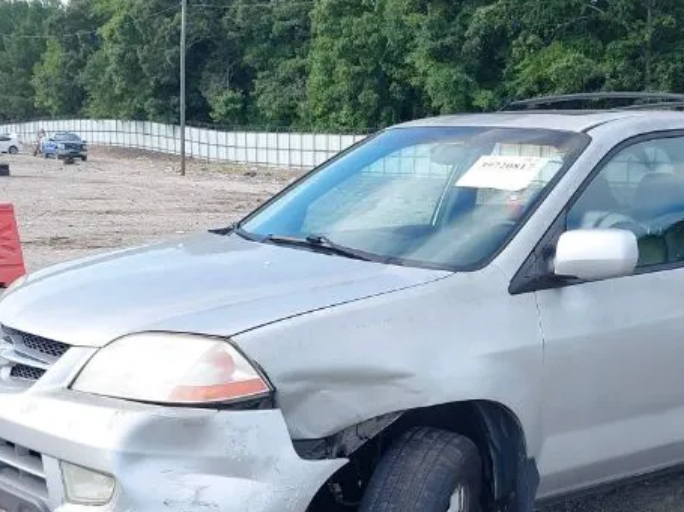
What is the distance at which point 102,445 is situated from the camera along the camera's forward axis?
3.02 meters

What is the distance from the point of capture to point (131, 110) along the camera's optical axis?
80.8 m

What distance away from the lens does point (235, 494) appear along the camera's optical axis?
2977 mm

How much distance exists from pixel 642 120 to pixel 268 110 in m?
67.8

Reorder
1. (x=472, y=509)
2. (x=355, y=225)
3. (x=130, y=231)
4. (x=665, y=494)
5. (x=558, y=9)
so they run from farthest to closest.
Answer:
(x=558, y=9)
(x=130, y=231)
(x=665, y=494)
(x=355, y=225)
(x=472, y=509)

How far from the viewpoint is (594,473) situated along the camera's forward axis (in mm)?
3900

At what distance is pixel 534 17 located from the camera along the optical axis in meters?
50.5

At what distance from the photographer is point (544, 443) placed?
3.67 meters

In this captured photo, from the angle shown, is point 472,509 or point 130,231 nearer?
point 472,509

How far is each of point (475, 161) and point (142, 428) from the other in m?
1.87

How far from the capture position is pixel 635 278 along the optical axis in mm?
3948

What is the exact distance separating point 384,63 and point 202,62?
20453 mm

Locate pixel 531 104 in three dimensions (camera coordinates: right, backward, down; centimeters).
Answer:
(97, -533, -78)

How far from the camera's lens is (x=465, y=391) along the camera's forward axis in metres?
3.36

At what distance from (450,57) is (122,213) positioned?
3502 cm

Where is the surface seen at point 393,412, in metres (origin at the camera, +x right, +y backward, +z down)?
(0.16, -3.25, 0.49)

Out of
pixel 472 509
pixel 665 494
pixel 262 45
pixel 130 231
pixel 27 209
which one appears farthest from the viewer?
pixel 262 45

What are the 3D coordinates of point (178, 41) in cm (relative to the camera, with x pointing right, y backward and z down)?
(-1107, -7444, -1463)

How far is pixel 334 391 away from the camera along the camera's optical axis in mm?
3130

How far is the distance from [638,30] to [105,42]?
46334 mm

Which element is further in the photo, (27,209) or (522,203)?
(27,209)

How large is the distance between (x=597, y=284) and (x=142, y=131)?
75784mm

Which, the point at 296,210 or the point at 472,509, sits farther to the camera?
the point at 296,210
